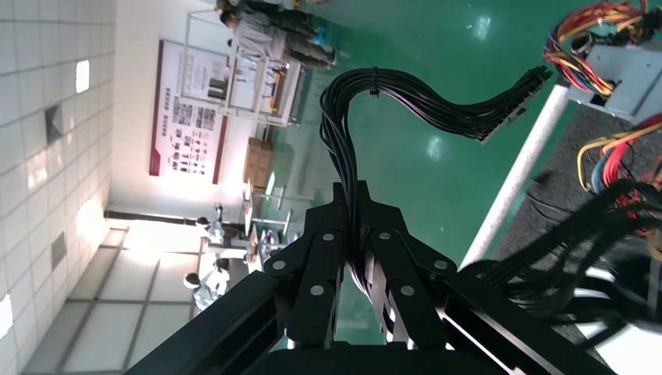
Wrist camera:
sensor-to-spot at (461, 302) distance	3.8 inches
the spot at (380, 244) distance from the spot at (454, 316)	1.3 inches
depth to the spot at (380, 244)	4.7 inches
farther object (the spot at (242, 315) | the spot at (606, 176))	The spot at (606, 176)
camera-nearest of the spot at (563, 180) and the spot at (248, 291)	The spot at (248, 291)
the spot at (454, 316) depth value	4.0 inches
